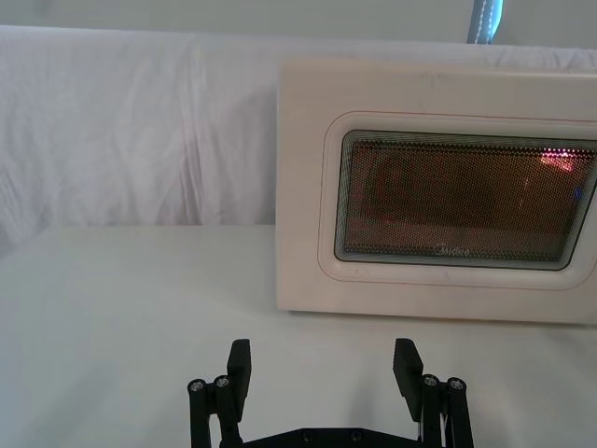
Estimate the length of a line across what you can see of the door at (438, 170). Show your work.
Actual span ≈ 24.0 cm
Opposite edges: (433, 317), (442, 69)
Apparent span = sqrt((442 - 433)^2 + (317 - 69)^2) = 248 px
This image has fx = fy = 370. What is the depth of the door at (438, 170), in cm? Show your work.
Distance = focal length * actual span / apparent span = 370 * 24.0 / 248 = 35.8 cm
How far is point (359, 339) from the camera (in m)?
0.368
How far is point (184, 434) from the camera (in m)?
0.272
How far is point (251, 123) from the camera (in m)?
0.629
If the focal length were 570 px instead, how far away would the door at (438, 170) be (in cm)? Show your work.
Distance = focal length * actual span / apparent span = 570 * 24.0 / 248 = 55.2 cm
